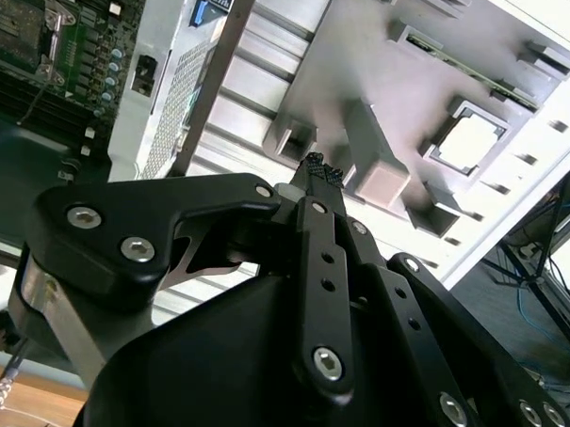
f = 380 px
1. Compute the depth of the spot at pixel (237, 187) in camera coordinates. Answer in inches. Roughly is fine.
Roughly 4 in.
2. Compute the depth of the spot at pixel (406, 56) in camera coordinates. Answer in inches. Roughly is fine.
Roughly 13 in.
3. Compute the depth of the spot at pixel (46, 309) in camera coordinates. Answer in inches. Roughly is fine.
Roughly 3 in.
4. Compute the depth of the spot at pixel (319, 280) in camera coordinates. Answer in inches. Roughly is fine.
Roughly 3 in.
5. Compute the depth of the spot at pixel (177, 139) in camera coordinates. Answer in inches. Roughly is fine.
Roughly 13 in.
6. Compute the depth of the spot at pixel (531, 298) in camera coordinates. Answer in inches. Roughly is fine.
Roughly 63 in.
